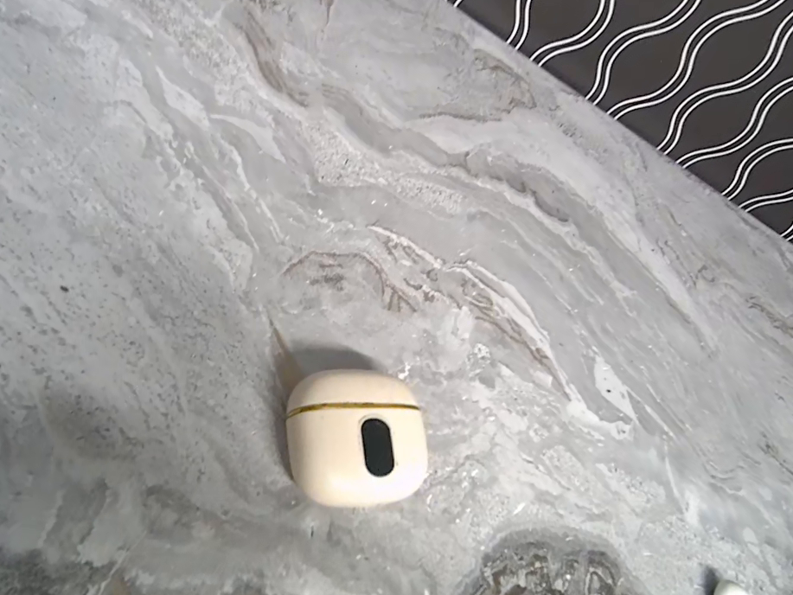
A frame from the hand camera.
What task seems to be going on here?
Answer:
The robot or gripper may be about to pick up the small case, though no action is clearly visible yet.
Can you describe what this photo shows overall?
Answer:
A small, rounded cream case with a gold line and a dark oval on its front sits on a grey marbled surface. A dark area with wavy white lines fills the top right corner. A small part of something white shows at the bottom right edge.
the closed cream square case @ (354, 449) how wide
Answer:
~0.052 m
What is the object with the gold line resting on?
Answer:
A grey marbled surface
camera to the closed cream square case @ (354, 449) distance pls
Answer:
~0.198 m
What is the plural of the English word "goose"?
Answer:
Geese
